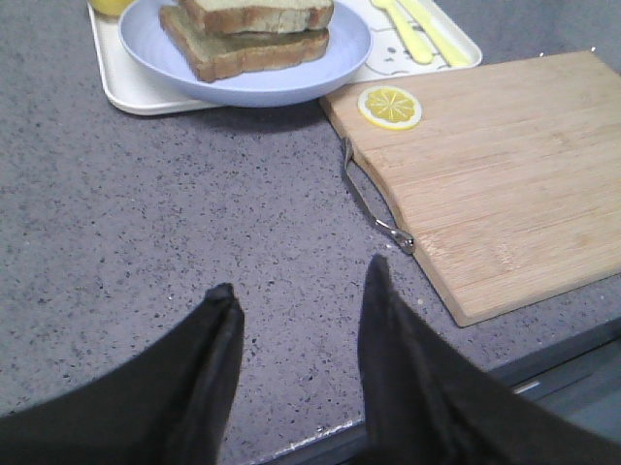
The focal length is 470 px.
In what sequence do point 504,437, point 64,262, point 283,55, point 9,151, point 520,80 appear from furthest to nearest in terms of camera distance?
point 520,80, point 283,55, point 9,151, point 64,262, point 504,437

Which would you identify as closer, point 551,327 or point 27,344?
point 27,344

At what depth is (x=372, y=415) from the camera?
0.108m

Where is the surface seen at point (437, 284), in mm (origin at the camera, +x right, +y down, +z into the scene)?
(83, 49, 315)

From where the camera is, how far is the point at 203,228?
33.3cm

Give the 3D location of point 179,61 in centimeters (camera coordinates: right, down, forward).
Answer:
(-12.1, -13.6, 43.6)

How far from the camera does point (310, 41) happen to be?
43.3cm

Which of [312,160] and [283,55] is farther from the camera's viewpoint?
[283,55]

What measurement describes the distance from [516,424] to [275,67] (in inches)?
15.66

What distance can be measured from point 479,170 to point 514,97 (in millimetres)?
121

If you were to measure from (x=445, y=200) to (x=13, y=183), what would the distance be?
12.26 inches

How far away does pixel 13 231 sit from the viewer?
1.026 ft

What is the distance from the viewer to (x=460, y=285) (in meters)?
0.308

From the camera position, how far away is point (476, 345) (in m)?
0.301

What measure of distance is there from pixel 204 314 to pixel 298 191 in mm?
271

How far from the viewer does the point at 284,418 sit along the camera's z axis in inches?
10.19

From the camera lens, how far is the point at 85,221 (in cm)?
32.5

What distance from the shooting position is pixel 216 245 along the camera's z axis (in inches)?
12.80

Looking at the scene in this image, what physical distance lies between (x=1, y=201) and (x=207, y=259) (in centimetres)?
14.7

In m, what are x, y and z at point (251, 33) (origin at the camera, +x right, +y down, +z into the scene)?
(-0.052, -0.155, 0.418)

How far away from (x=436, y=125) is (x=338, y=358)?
22.8cm

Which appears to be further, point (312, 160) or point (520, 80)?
point (520, 80)

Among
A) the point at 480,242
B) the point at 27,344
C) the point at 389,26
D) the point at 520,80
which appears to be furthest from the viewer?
the point at 389,26
